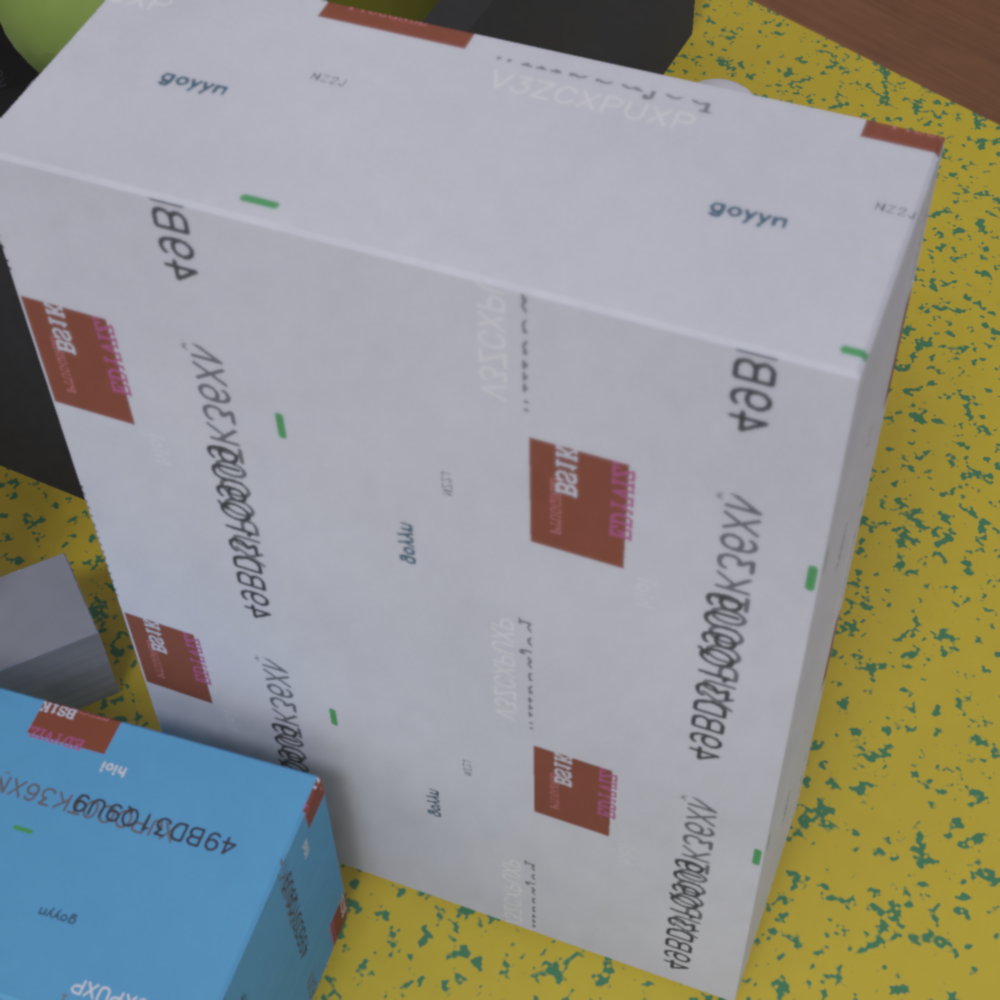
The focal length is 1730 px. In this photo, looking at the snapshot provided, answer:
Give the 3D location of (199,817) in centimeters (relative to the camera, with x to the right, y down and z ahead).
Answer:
(-6.7, 7.1, 38.7)

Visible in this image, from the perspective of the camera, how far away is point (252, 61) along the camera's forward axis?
306 millimetres

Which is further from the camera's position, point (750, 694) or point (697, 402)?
point (750, 694)

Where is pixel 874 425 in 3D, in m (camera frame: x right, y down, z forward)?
(0.070, -0.014, 0.322)

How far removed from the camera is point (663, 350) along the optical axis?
0.872 ft

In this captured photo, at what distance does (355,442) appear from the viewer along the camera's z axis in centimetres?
31.4

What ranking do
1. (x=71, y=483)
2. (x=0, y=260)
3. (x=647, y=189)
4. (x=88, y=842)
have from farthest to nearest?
(x=71, y=483)
(x=0, y=260)
(x=88, y=842)
(x=647, y=189)

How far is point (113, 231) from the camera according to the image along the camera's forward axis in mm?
294

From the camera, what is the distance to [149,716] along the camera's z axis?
487 millimetres

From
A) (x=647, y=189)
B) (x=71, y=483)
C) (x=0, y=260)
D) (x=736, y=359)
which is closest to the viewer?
(x=736, y=359)

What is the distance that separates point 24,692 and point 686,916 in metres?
0.19

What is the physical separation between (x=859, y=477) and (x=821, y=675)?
8.4 cm

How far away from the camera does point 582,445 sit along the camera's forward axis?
0.29m

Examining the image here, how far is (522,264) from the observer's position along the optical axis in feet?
0.89

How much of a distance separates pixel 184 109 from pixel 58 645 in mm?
209

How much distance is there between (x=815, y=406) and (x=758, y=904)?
0.601ft

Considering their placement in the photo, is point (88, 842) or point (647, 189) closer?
point (647, 189)

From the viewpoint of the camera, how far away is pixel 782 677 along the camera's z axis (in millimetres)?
318

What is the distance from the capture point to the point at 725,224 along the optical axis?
0.28 metres

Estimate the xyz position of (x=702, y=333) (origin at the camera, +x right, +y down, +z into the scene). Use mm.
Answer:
(31, -25, 261)

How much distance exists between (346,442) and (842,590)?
124 mm

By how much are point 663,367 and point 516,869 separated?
0.616 ft

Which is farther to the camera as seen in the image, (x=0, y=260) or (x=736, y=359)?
(x=0, y=260)
